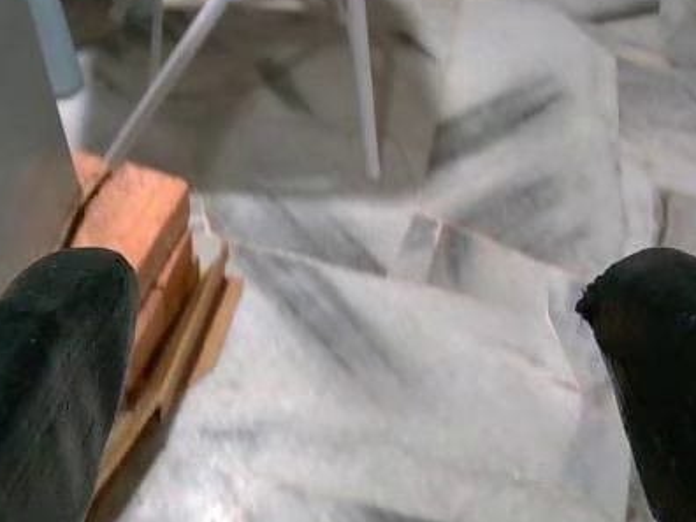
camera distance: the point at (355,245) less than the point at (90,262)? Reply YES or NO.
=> NO.
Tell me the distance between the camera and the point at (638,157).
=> 122.6 cm.
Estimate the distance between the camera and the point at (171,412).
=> 85.6 cm.
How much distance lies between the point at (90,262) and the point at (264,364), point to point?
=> 83.1 cm.
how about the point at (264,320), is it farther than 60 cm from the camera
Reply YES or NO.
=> YES.
